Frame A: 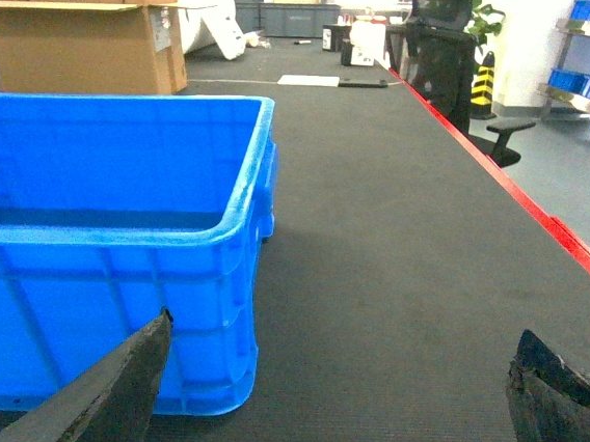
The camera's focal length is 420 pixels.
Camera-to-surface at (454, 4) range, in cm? 164.0 cm
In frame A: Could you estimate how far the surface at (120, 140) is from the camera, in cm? 52.9 cm
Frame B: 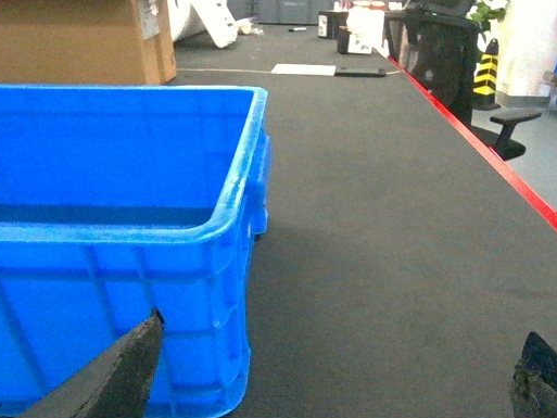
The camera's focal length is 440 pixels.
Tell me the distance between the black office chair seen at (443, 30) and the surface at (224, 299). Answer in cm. 173.2 cm
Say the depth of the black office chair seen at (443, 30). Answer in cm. 169.6 cm
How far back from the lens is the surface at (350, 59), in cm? 181.4 cm
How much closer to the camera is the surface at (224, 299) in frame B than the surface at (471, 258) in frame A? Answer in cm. 23.8 cm
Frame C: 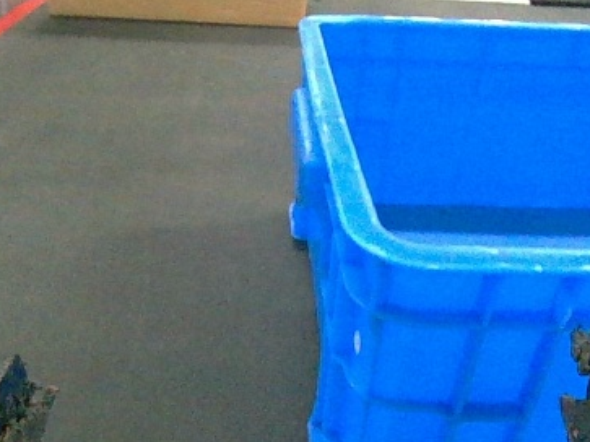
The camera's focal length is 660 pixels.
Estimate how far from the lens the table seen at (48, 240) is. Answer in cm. 53.3 cm
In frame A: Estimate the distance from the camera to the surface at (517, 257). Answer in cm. 52.9 cm
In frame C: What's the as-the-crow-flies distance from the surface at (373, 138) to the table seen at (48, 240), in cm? 28.1 cm
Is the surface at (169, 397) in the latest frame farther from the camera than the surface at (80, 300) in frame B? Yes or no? yes
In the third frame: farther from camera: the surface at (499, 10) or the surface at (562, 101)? the surface at (499, 10)
